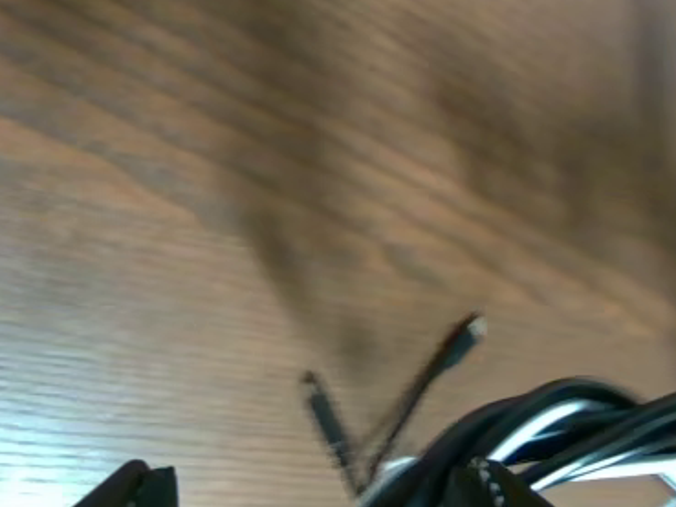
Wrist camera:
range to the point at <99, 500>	7.4cm
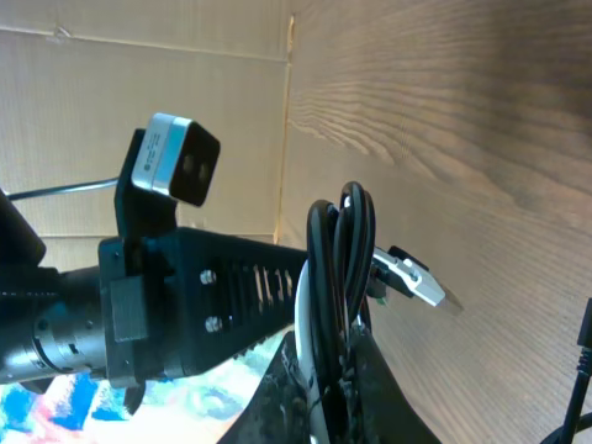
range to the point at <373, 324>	42.4cm
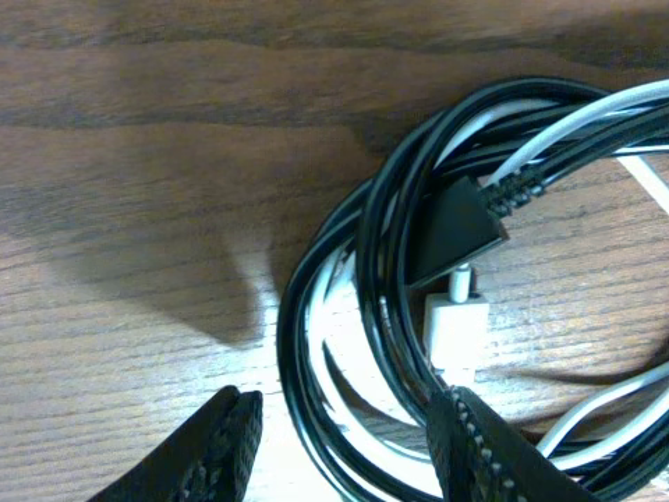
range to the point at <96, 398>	11.3cm
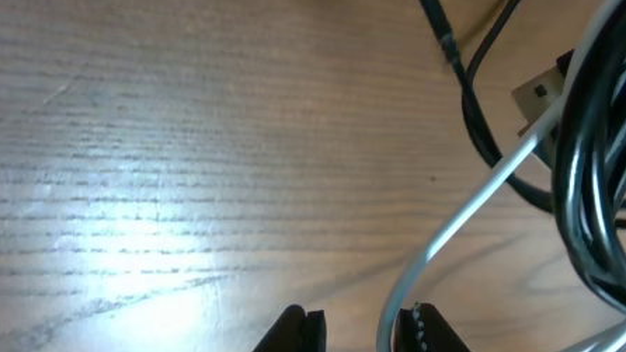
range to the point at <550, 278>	33.3cm
